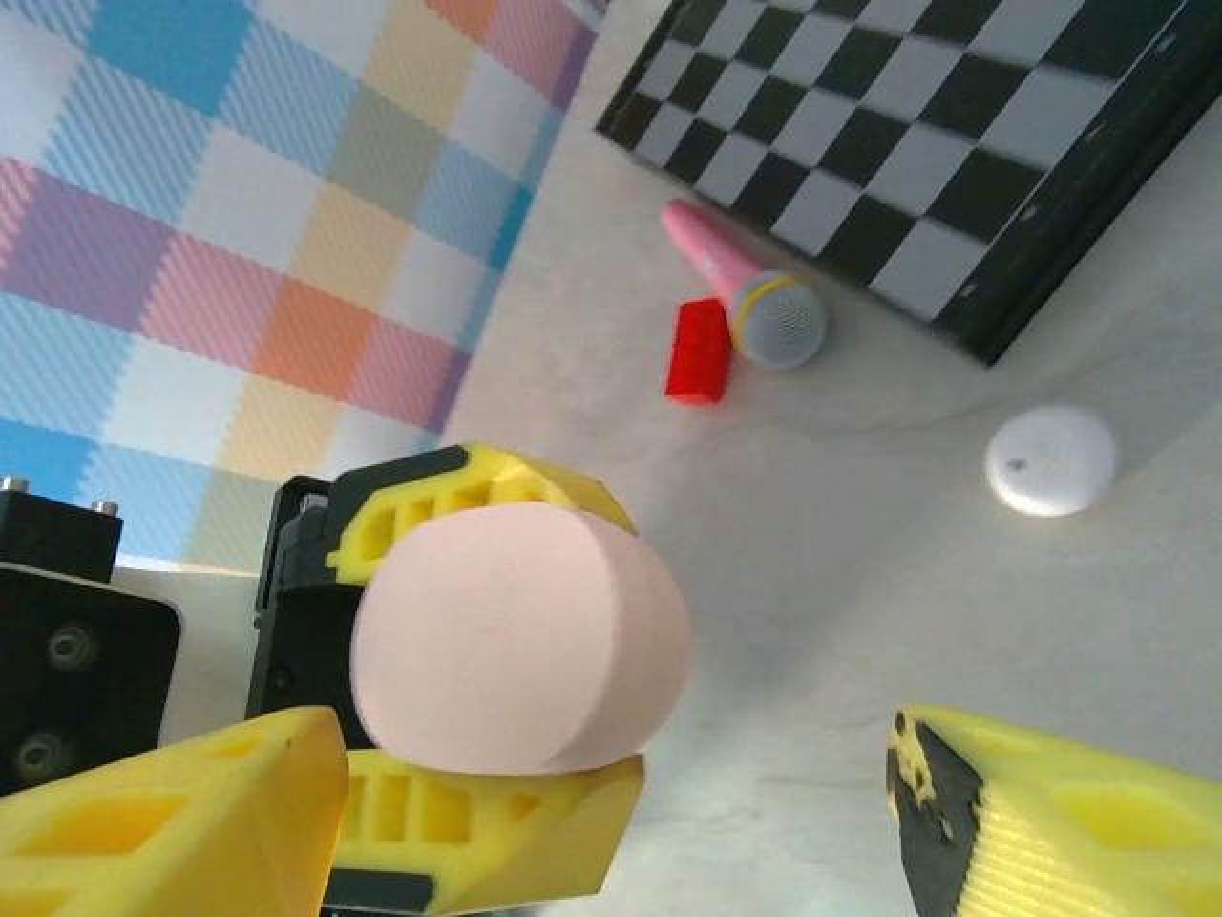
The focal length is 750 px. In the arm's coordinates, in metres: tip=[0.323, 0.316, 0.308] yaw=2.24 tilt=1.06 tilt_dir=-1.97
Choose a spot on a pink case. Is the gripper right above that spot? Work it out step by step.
Pink case: at (520, 640)
Spot straight below the gripper: (1097, 766)
Offset right in the image ≈ -0.017 m
Offset up in the image ≈ 0.014 m
Image right, in the arm's axes = (cos(yaw), sin(yaw)) = (cos(2.24), sin(2.24)) = (-0.620, 0.784)
Image up, in the arm's axes = (-sin(yaw), cos(yaw)) = (-0.784, -0.620)
Move = offset right × image right + offset up × image up = -0.017 × (-0.620, 0.784) + 0.014 × (-0.784, -0.620) = (0.000, -0.022) m
Target = tip + move = (0.323, 0.316) + (0.000, -0.022) = (0.323, 0.294) m
Length of the move = √(0.000² + (-0.022)²) = 0.022 m
Lined up (within 0.02 m)? 0.022 ≥ 0.02, so no
